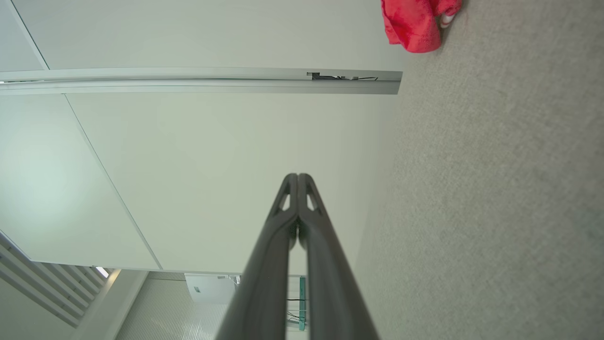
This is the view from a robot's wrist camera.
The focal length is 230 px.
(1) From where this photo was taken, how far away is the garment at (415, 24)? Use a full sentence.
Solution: The camera is separated from the garment at (415, 24) by 0.230 meters.
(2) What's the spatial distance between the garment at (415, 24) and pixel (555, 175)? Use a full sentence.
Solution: The distance separating the garment at (415, 24) and pixel (555, 175) is roughly 0.186 meters.
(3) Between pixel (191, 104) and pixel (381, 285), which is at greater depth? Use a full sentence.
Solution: Depth comparison of pixel (191, 104) and pixel (381, 285): the farther is pixel (191, 104).
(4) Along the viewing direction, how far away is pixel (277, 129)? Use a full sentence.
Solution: Looking through the camera, pixel (277, 129) is about 0.737 meters away.
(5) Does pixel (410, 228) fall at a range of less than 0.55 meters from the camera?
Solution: yes
